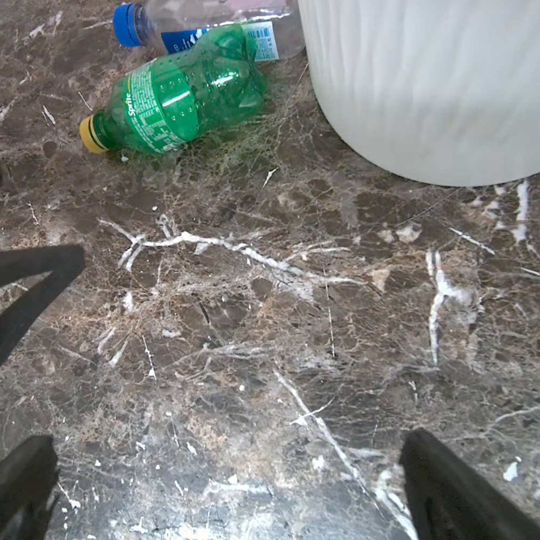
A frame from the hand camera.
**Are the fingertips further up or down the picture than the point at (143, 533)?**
up

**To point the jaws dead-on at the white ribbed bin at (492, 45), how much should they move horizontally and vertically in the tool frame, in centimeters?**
right: 9.2 centimetres / up: 9.0 centimetres

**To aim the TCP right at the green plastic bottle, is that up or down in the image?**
up

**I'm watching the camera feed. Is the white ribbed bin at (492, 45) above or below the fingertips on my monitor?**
above

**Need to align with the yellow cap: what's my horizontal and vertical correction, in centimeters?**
left: 11.8 centimetres / up: 2.9 centimetres

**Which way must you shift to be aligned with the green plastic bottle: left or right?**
left

